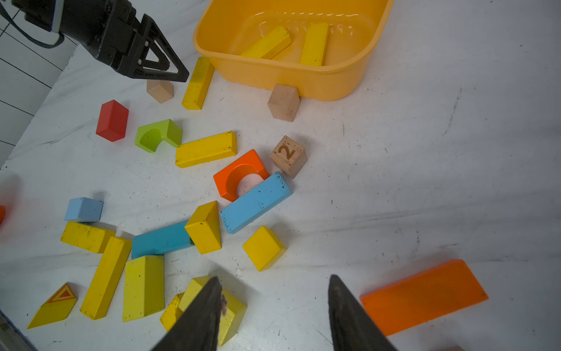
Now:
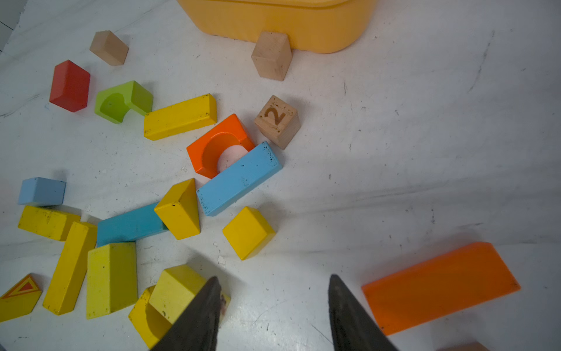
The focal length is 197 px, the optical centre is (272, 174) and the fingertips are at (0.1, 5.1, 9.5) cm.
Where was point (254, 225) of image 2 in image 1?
[269, 241]
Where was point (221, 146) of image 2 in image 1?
[241, 174]
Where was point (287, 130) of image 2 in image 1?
[296, 163]
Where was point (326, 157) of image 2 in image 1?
[328, 186]
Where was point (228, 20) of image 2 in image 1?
[248, 75]
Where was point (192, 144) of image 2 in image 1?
[217, 173]
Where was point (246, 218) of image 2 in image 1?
[263, 236]
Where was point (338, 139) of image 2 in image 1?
[338, 171]
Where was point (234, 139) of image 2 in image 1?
[252, 170]
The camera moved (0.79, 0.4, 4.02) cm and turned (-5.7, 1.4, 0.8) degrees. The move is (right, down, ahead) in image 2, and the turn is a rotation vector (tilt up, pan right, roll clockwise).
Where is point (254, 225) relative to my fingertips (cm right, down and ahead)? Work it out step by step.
In image 1: (269, 241)
Lens distortion: small
Without the rotation = (269, 241) rotated by (5.7, -1.4, -0.8) degrees = (265, 220)
Parallax in x = 265 - 254 = 11 px
Pixels from centre = 265 - 272 = -7 px
Depth = (focal length * move right - pixels from centre * move ahead) / parallax = (197 * 0.79 - (-7) * 4.02) / 11 = (155.63 - (-28.14)) / 11 = 183.77 / 11 = 16.7 cm
Right of the camera ≈ -1.6 cm
Down from the camera ≈ 4.0 cm
Offset = (right, down, depth) - fingertips = (-1.6, 4.0, 16.7) - (0.1, 5.1, 9.5) = (-1.7, -1.1, 7.2) cm
Between the fingers? no
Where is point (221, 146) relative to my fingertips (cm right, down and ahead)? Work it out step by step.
In image 1: (241, 174)
Lens distortion: small
Without the rotation = (241, 174) rotated by (5.7, -1.4, -0.8) degrees = (236, 155)
Parallax in x = 236 - 221 = 15 px
Pixels from centre = 236 - 272 = -36 px
Depth = (focal length * move right - pixels from centre * move ahead) / parallax = (197 * 0.79 - (-36) * 4.02) / 15 = (155.63 - (-144.72)) / 15 = 300.35 / 15 = 20.0 cm
Right of the camera ≈ -5.2 cm
Down from the camera ≈ -2.7 cm
Offset = (right, down, depth) - fingertips = (-5.2, -2.7, 20.0) - (0.1, 5.1, 9.5) = (-5.3, -7.8, 10.5) cm
Between the fingers? no
